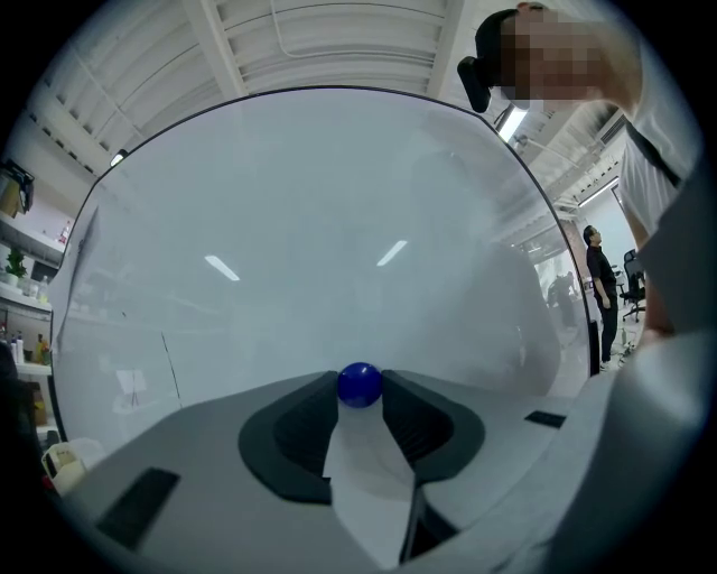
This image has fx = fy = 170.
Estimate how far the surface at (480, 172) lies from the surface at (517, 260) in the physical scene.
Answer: 16.6 cm
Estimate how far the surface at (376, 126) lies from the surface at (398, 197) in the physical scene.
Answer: 15.8 cm
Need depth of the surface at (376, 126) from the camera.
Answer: 21.2 cm
